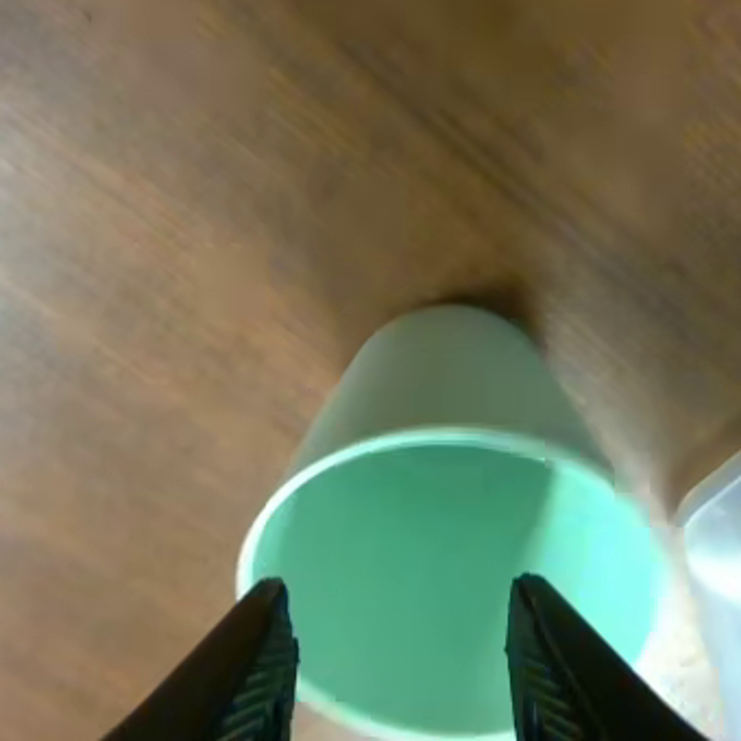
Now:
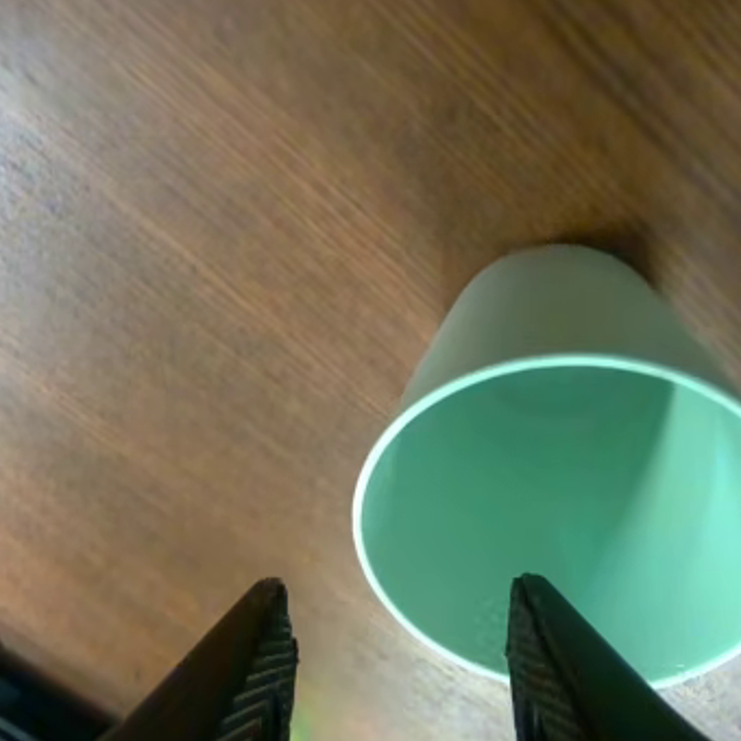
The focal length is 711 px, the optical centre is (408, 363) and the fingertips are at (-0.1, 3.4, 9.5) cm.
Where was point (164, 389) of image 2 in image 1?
[74, 468]
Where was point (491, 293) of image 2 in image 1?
[383, 356]
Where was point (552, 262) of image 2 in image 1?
[438, 323]
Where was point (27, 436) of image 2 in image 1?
out of view
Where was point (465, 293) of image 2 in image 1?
[359, 354]
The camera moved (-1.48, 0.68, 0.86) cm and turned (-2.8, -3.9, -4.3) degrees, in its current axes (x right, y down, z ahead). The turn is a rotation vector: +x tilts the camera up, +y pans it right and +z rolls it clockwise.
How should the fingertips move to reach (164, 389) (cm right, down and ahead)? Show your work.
In image 1: (74, 468)
Lens distortion: small
Corrected for the turn = (74, 468) rotated by (2.8, 3.9, 4.3) degrees = (127, 408)
Shift in x = 127 - 164 = -37 px
Pixels from centre = 127 - 408 = -281 px
Depth = (focal length × move right - pixels from centre × move ahead) / shift = (711 × (-1.48) - (-281) × 0.86) / (-37) = (-1052.28 - (-241.66)) / (-37) = -810.62 / (-37) = 21.9 cm
Right of the camera = (x - centre x) × depth / focal length = (164 - 408) × 21.9 / 711 = -7.5 cm
Down from the camera = (y - centre y) × depth / focal length = (389 - 363) × 21.9 / 711 = 0.8 cm
Offset = (right, down, depth) - fingertips = (-7.5, 0.8, 21.9) - (-0.1, 3.4, 9.5) = (-7.4, -2.6, 12.4) cm
Between the fingers? no
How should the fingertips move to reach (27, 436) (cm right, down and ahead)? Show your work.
In image 1: out of view, so can't triangulate
Depth by eye ≈ 24.3 cm
Right of the camera = (x - centre x) × depth / focal length = (27 - 408) × 24.3 / 711 = -13.0 cm
Down from the camera = (y - centre y) × depth / focal length = (436 - 363) × 24.3 / 711 = 2.5 cm
Offset = (right, down, depth) - fingertips = (-13.0, 2.5, 24.3) - (-0.1, 3.4, 9.5) = (-12.9, -0.9, 14.8) cm
Between the fingers? no
